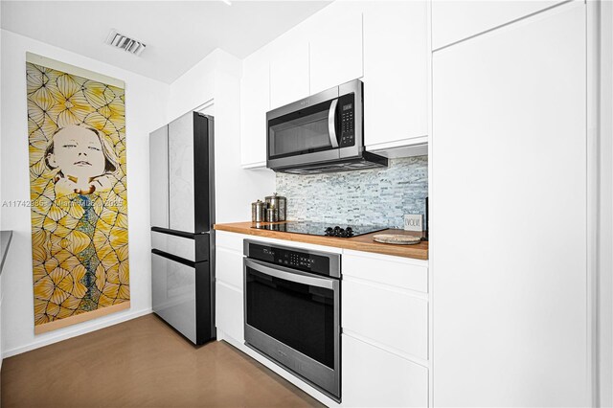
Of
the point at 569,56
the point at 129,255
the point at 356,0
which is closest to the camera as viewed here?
the point at 569,56

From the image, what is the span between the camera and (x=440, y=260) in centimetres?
105

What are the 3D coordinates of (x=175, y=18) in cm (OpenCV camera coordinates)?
(-94, -133, 198)

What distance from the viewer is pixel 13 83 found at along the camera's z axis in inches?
83.7

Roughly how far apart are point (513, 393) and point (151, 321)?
2.91m

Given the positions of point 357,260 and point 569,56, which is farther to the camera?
point 357,260

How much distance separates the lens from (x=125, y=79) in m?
2.73

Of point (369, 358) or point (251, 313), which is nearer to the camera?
point (369, 358)

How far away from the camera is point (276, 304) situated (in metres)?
1.75

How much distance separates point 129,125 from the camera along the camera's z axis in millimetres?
2777

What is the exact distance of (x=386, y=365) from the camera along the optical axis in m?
1.25

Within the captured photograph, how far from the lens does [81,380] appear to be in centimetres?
182

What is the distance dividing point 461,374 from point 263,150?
187cm

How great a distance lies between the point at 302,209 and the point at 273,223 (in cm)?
30

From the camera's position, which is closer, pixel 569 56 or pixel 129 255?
pixel 569 56

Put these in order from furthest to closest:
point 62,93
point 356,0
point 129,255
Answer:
point 129,255 → point 62,93 → point 356,0

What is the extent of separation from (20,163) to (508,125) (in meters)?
3.17

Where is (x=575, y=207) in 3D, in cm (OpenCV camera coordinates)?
(79, 1, 81)

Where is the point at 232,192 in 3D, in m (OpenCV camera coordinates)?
(-0.65, -0.11, 2.42)

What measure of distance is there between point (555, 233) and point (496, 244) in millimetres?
156

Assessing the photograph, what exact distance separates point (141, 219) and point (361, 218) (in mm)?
2277

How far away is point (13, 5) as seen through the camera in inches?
71.5

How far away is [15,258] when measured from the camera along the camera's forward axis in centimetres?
214
